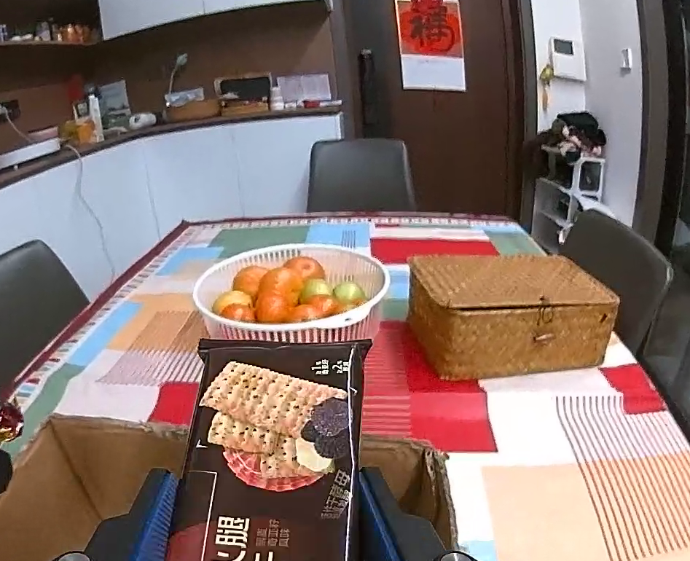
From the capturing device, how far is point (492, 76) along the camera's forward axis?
2.15 meters

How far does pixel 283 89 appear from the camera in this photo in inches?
79.16

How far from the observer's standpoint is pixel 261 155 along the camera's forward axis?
1902 mm

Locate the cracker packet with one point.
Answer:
(265,548)

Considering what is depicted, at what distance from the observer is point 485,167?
2.35 metres

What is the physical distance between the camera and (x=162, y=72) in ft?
6.54

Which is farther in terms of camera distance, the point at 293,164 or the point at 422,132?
the point at 422,132

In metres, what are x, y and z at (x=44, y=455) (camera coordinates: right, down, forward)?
(-0.180, 0.102, 0.211)

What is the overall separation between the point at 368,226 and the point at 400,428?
2.226 ft

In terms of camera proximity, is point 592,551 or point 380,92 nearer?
point 592,551

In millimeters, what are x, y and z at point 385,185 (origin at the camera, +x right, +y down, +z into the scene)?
(158, -355, 1654)

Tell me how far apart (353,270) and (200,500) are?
577 millimetres

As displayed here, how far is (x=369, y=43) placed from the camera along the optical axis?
2.11m

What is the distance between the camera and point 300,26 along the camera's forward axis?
1.92 metres

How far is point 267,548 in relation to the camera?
0.301 ft

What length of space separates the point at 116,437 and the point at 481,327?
383 mm

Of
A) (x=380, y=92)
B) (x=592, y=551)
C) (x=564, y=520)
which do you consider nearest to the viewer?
(x=592, y=551)

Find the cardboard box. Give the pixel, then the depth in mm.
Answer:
[54, 497], 213 mm

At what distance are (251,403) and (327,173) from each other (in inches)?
63.02
